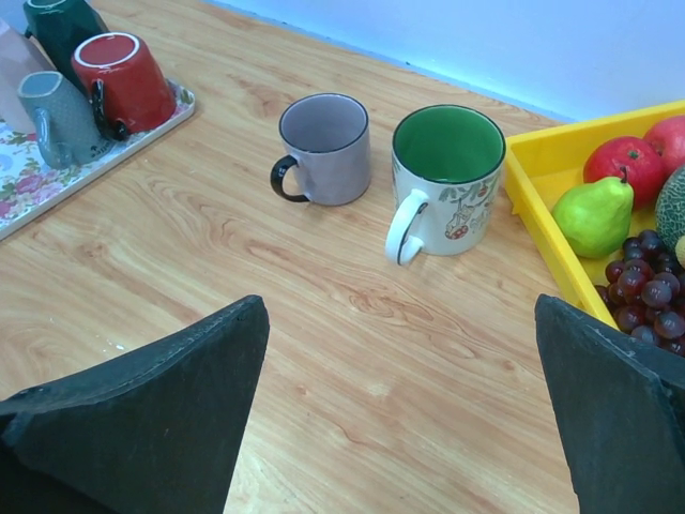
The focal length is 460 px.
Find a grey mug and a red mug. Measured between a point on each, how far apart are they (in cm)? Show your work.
Grey mug: at (73, 144), depth ≈ 51.6 cm
Red mug: at (113, 63), depth ≈ 50.9 cm
Offset across the image ≈ 10.2 cm
Depth offset = 51.6 − 50.9 = 0.7 cm
Total distance = √(offset across the image² + depth offset²) = √(10.2² + 0.7²) = 10.2 cm
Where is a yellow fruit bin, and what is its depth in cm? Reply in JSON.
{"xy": [549, 152], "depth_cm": 50.2}
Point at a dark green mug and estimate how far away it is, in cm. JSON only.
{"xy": [63, 20], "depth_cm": 53.4}
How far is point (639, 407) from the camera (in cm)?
8.6
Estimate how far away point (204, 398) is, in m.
0.104
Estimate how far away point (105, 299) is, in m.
0.446
